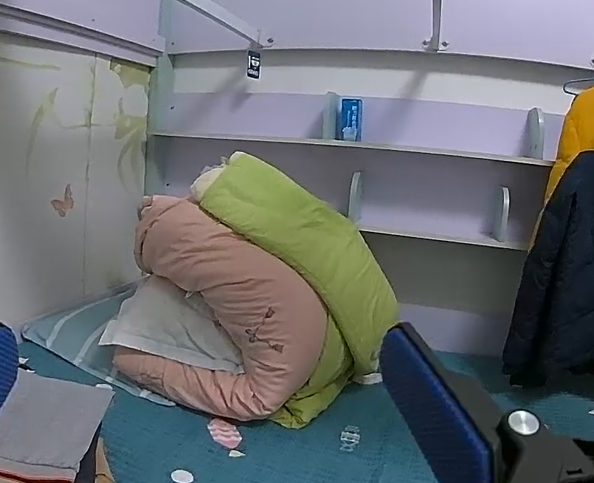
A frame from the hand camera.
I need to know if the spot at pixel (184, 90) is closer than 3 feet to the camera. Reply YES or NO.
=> NO
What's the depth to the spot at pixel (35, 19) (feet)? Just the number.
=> 2.9
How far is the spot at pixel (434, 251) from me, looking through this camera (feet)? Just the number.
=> 4.4
